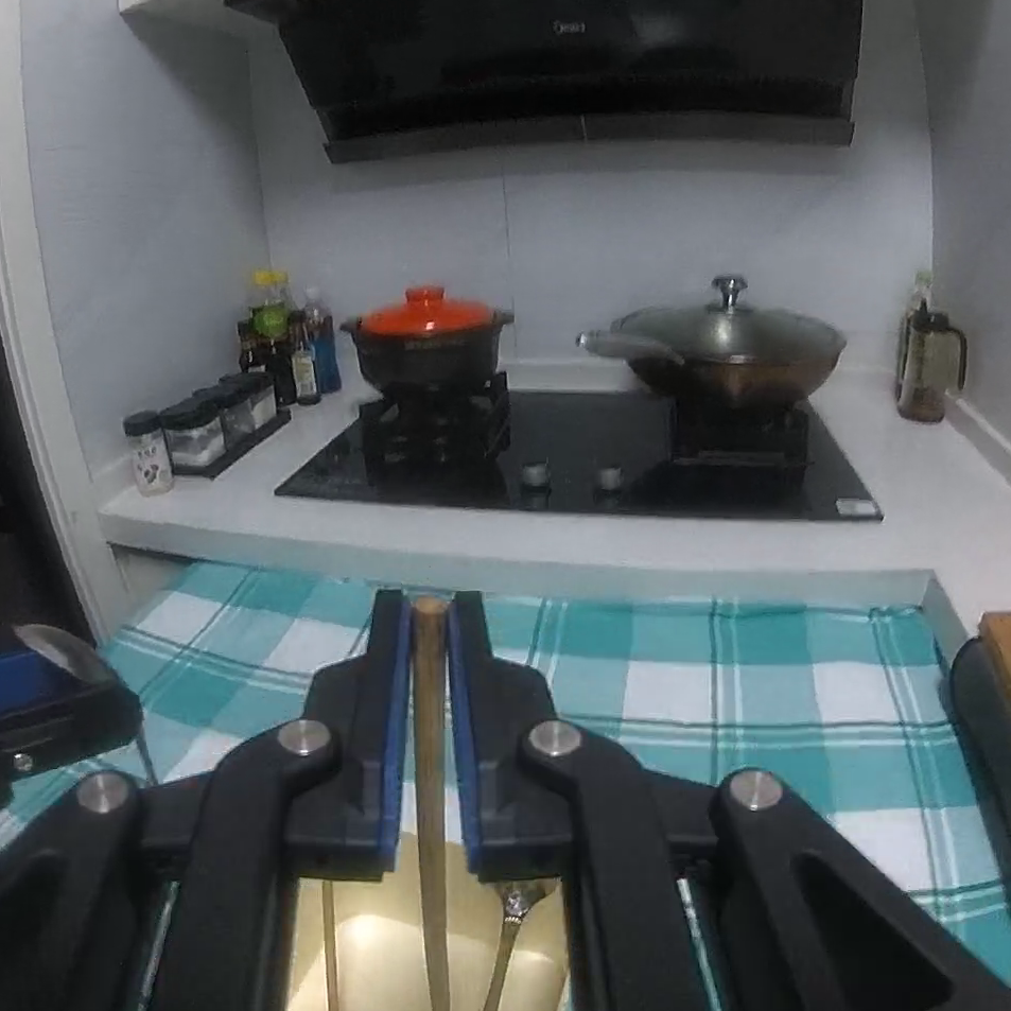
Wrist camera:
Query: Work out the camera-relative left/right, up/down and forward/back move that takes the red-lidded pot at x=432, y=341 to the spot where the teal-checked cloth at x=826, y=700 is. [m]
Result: right 0.339 / down 0.354 / back 0.397
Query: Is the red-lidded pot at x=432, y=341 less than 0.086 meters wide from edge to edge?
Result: no
